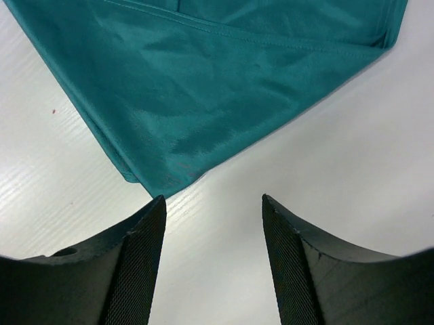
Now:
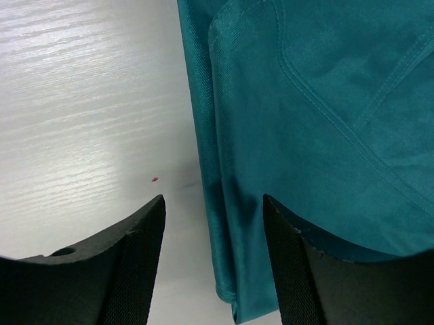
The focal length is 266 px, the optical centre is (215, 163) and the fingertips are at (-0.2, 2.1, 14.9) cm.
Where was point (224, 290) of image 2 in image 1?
[128, 177]
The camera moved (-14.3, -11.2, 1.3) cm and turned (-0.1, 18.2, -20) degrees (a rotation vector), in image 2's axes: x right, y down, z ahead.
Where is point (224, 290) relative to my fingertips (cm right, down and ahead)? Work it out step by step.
Same point in image 1: (128, 177)
Lens distortion: small
Corrected for the turn = (128, 177) rotated by (0.1, -18.2, 20) degrees = (22, 126)
Shift in x = 22 - 224 = -202 px
Pixels from centre = 22 - 215 = -193 px
Depth = (focal length * move right - pixels from centre * move ahead) / shift = (266 * (-14.3) - (-193) * 1.3) / (-202) = (-3803.8 - (-250.9)) / (-202) = -3552.9 / (-202) = 17.6 cm
Right of the camera = (x - centre x) * depth / focal length = (224 - 215) * 17.6 / 266 = 0.6 cm
Down from the camera = (y - centre y) * depth / focal length = (290 - 163) * 17.6 / 266 = 8.4 cm
From the fingertips = (right, down, depth) - fingertips = (0.6, 8.4, 17.6) - (-0.2, 2.1, 14.9) = (0.8, 6.3, 2.7) cm
Would the fingertips close on that exact spot? no
